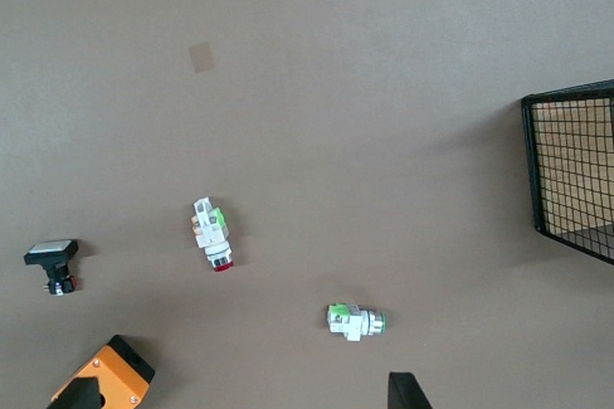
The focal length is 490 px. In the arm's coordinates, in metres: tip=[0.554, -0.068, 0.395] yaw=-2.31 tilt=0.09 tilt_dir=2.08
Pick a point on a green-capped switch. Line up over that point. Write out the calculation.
Green-capped switch: at (356, 324)
Going straight down, the gripper lands at: (279, 195)
Gap right in the image ≈ 0.085 m
Gap up in the image ≈ -0.142 m
Image right, in the arm's axes = (cos(yaw), sin(yaw)) = (cos(-2.31), sin(-2.31)) = (-0.674, -0.739)
Image up, in the arm's axes = (-sin(yaw), cos(yaw)) = (0.739, -0.674)
Move = gap right × image right + gap up × image up = 0.085 × (-0.674, -0.739) + (-0.142) × (0.739, -0.674) = (-0.162, 0.033) m
Target = tip + move = (0.554, -0.068) + (-0.162, 0.033) = (0.392, -0.035) m
Distance to move = √((-0.162)² + 0.033²) = 0.165 m
Lined up to begin with (within 0.02 m)? 0.165 ≥ 0.02, so no
